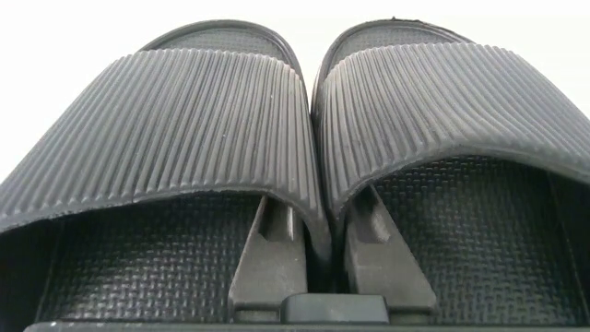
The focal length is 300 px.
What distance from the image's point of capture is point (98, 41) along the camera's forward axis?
12.88 inches

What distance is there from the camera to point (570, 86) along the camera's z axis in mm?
286

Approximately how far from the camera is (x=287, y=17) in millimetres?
336

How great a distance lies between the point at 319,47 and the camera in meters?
0.315

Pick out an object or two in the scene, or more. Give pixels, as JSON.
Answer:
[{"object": "black slippers", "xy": [221, 120]}]

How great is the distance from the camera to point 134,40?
1.034 feet
